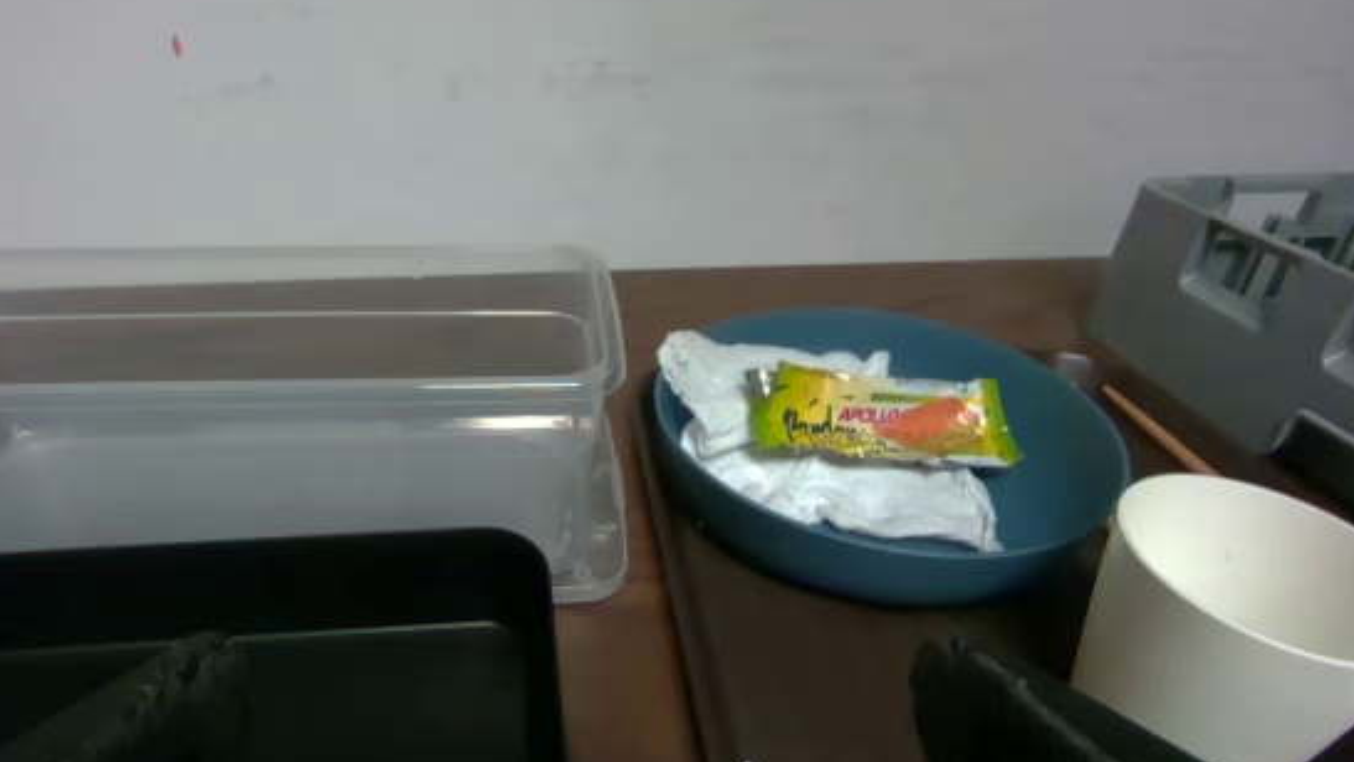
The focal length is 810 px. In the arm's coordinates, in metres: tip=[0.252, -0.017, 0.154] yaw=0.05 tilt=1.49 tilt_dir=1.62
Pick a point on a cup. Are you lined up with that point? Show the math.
Cup: pixel (1224, 624)
Where the gripper would land if lowered straight down: below the picture
Gap right in the picture ≈ 0.171 m
Gap up in the picture ≈ 0.083 m
Picture right, in the arm's axes = (cos(yaw), sin(yaw)) = (cos(0.05), sin(0.05)) = (0.999, 0.050)
Picture up, in the arm's axes = (-sin(yaw), cos(yaw)) = (-0.050, 0.999)
Move = gap right × picture right + gap up × picture up = 0.171 × (0.999, 0.050) + 0.083 × (-0.050, 0.999) = (0.167, 0.091) m
New position = tip + move = (0.252, -0.017) + (0.167, 0.091) = (0.419, 0.074) m
Length of the move = √(0.167² + 0.091²) = 0.190 m
Lined up (within 0.02 m)? 0.190 ≥ 0.02, so no
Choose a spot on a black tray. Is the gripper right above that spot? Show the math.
Black tray: pixel (392, 632)
Where the gripper would land if lowered straight down: below the picture
Gap right in the picture ≈ -0.066 m
Gap up in the picture ≈ 0.155 m
Picture right, in the arm's axes = (cos(yaw), sin(yaw)) = (cos(0.05), sin(0.05)) = (0.999, 0.050)
Picture up, in the arm's axes = (-sin(yaw), cos(yaw)) = (-0.050, 0.999)
Move = gap right × picture right + gap up × picture up = -0.066 × (0.999, 0.050) + 0.155 × (-0.050, 0.999) = (-0.074, 0.152) m
New position = tip + move = (0.252, -0.017) + (-0.074, 0.152) = (0.178, 0.135) m
Length of the move = √((-0.074)² + 0.152²) = 0.169 m
Lined up (within 0.02 m)? 0.169 ≥ 0.02, so no
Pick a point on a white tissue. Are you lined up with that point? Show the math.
White tissue: pixel (877, 498)
Where the gripper would land if lowered straight down: below the picture
Gap right in the picture ≈ 0.142 m
Gap up in the picture ≈ 0.226 m
Picture right, in the arm's axes = (cos(yaw), sin(yaw)) = (cos(0.05), sin(0.05)) = (0.999, 0.050)
Picture up, in the arm's axes = (-sin(yaw), cos(yaw)) = (-0.050, 0.999)
Move = gap right × picture right + gap up × picture up = 0.142 × (0.999, 0.050) + 0.226 × (-0.050, 0.999) = (0.131, 0.233) m
New position = tip + move = (0.252, -0.017) + (0.131, 0.233) = (0.383, 0.216) m
Length of the move = √(0.131² + 0.233²) = 0.267 m
Lined up (within 0.02 m)? 0.267 ≥ 0.02, so no
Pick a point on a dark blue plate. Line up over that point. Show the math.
Dark blue plate: pixel (1053, 496)
Where the gripper would land if lowered straight down: below the picture
Gap right in the picture ≈ 0.212 m
Gap up in the picture ≈ 0.211 m
Picture right, in the arm's axes = (cos(yaw), sin(yaw)) = (cos(0.05), sin(0.05)) = (0.999, 0.050)
Picture up, in the arm's axes = (-sin(yaw), cos(yaw)) = (-0.050, 0.999)
Move = gap right × picture right + gap up × picture up = 0.212 × (0.999, 0.050) + 0.211 × (-0.050, 0.999) = (0.201, 0.221) m
New position = tip + move = (0.252, -0.017) + (0.201, 0.221) = (0.453, 0.204) m
Length of the move = √(0.201² + 0.221²) = 0.299 m
Lined up already (within 0.02 m)? 0.299 ≥ 0.02, so no
